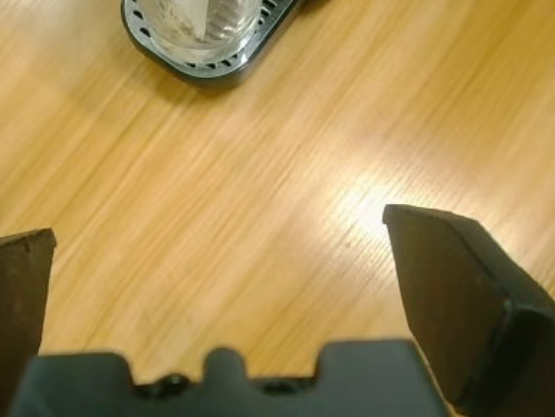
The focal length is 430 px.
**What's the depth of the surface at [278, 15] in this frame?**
Roughly 0.256 m from the viewpoint.

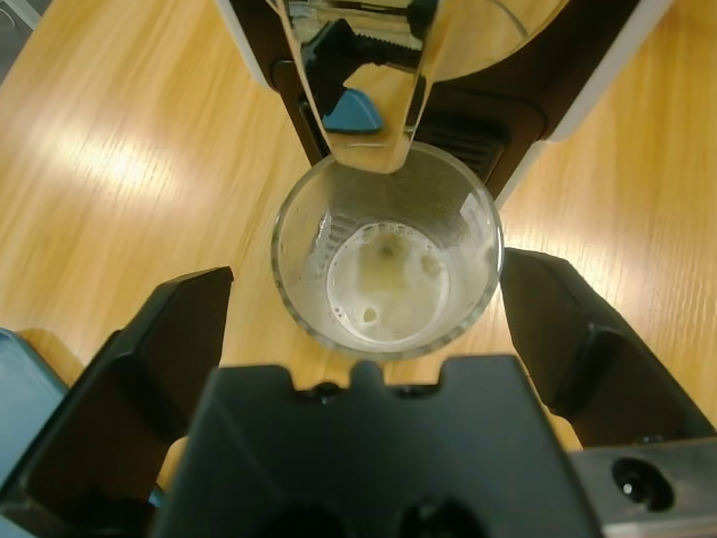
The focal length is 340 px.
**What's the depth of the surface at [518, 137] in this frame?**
Roughly 0.105 m from the viewpoint.

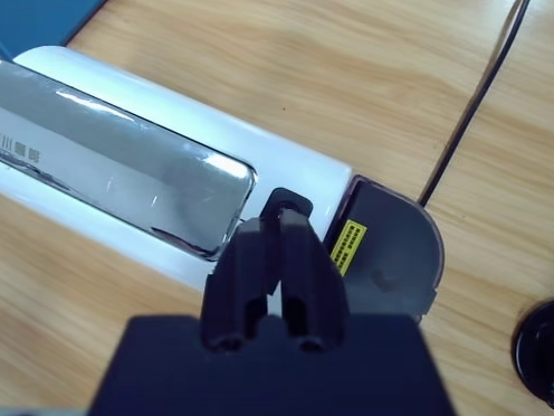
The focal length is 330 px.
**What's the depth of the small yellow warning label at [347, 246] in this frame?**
Roughly 0.200 m from the viewpoint.

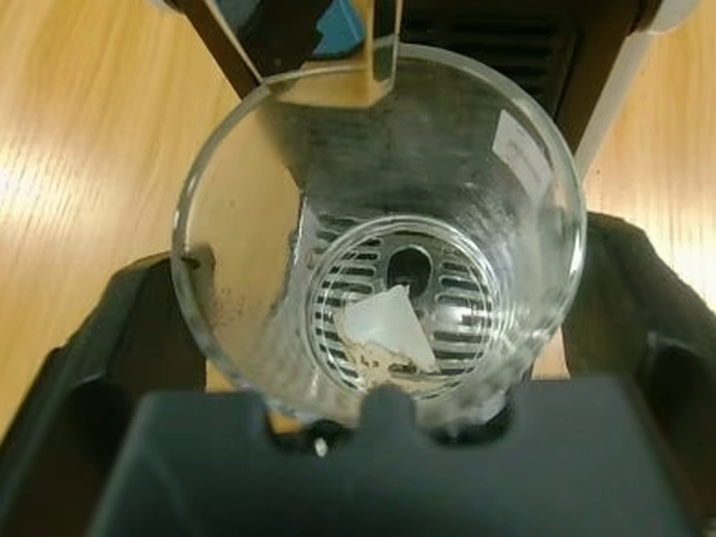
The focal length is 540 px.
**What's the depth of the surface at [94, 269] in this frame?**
Roughly 0.228 m from the viewpoint.

